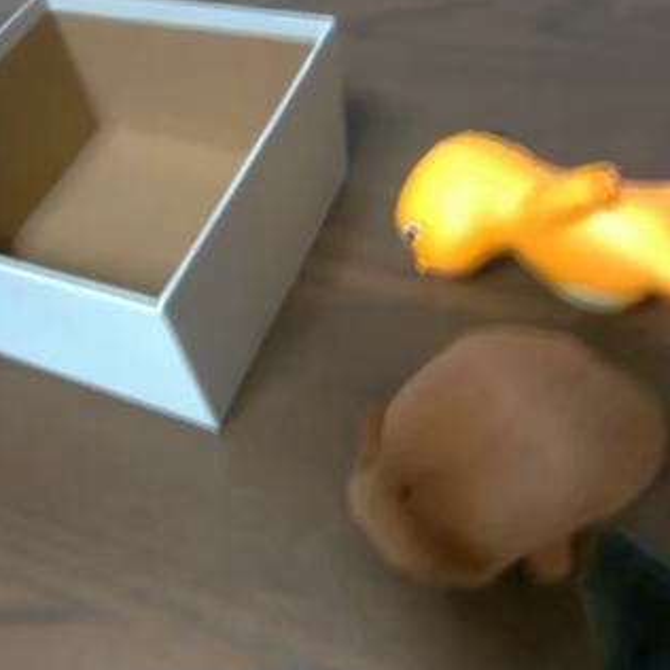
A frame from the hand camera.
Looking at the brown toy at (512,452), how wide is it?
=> Roughly 10.3cm.
